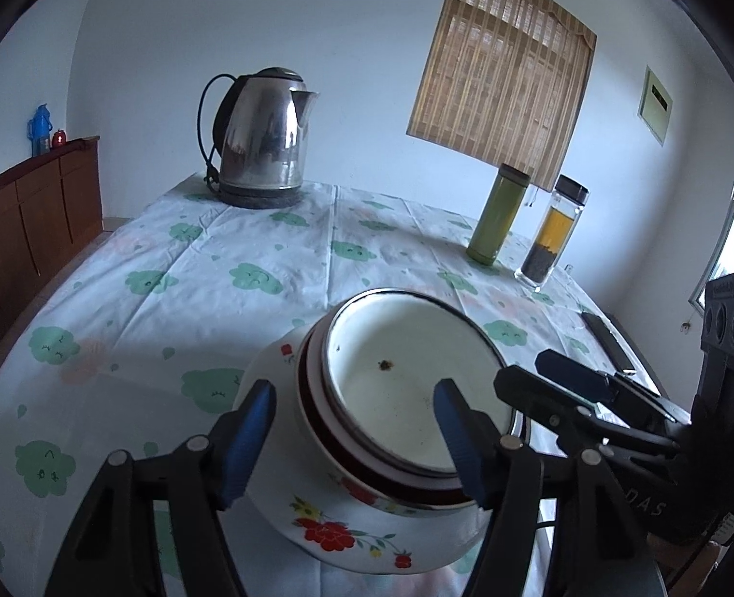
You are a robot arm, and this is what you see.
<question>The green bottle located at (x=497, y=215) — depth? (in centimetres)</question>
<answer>About 46.9 centimetres</answer>
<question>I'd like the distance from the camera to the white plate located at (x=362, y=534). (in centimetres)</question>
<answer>About 10.9 centimetres</answer>
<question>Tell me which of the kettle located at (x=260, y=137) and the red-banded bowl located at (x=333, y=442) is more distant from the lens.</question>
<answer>The kettle</answer>
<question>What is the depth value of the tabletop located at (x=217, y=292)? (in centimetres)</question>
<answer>About 26.8 centimetres</answer>
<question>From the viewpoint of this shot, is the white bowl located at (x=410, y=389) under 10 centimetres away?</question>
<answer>No</answer>
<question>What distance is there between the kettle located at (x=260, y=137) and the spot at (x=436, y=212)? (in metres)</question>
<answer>About 0.452 metres</answer>
